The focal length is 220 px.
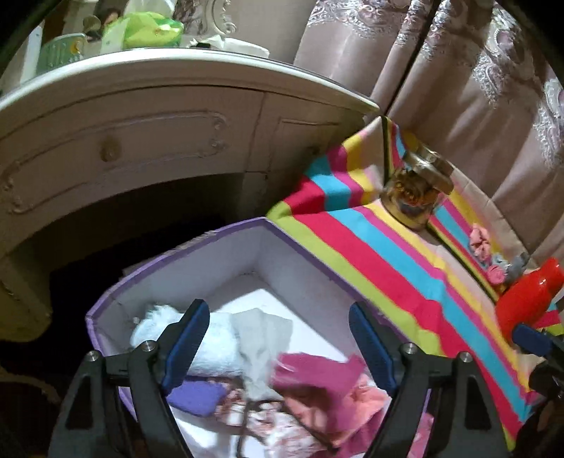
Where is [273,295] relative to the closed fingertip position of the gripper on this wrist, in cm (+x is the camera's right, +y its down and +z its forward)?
(-0.6, 5.3, 21.8)

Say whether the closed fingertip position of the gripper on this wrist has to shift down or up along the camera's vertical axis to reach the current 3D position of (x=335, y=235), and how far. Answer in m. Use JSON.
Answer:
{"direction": "up", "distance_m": 0.044}

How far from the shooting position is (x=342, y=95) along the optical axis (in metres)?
0.352

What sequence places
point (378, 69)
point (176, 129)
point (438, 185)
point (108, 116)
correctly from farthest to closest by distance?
1. point (378, 69)
2. point (438, 185)
3. point (176, 129)
4. point (108, 116)

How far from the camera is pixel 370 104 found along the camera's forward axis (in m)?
0.425

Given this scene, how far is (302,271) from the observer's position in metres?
0.295

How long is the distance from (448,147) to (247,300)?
0.735 metres

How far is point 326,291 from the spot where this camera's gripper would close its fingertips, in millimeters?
165

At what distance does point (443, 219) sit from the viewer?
1.699 feet

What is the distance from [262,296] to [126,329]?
21.3 centimetres

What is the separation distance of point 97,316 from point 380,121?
596mm

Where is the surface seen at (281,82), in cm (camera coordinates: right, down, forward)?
(0.6, -24.5, 27.2)

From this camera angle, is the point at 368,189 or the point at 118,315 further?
the point at 368,189

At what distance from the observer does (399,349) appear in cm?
6.6

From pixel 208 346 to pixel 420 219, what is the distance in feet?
1.539

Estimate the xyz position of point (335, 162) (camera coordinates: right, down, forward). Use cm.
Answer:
(11.1, -15.2, 38.8)

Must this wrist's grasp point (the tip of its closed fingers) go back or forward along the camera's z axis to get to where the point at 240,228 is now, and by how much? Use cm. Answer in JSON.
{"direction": "forward", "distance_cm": 15.4}

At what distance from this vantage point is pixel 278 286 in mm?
342

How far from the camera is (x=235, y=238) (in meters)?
0.289

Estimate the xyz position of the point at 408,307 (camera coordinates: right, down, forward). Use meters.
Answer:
(0.193, 0.097, 0.269)

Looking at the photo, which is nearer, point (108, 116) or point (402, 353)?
point (402, 353)

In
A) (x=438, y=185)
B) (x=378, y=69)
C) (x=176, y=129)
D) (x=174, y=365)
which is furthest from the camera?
(x=378, y=69)

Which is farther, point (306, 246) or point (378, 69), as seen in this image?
point (378, 69)

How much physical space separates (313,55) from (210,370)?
0.929 metres

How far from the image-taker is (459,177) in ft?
1.628

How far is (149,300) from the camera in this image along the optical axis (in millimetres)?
225

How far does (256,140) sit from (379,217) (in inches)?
11.34
